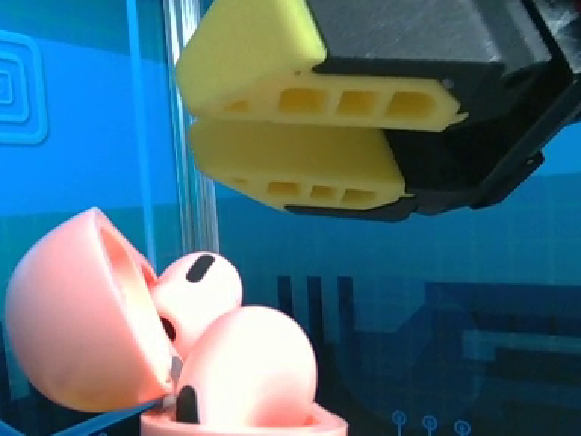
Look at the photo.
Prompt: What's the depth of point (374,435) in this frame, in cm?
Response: about 71.8 centimetres

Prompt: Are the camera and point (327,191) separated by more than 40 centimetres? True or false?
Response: false

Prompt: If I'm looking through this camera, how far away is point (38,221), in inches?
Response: about 24.3 inches

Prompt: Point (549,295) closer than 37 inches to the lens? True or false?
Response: true

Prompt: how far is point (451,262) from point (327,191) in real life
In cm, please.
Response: about 50.8 centimetres

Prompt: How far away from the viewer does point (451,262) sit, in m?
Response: about 0.660 metres

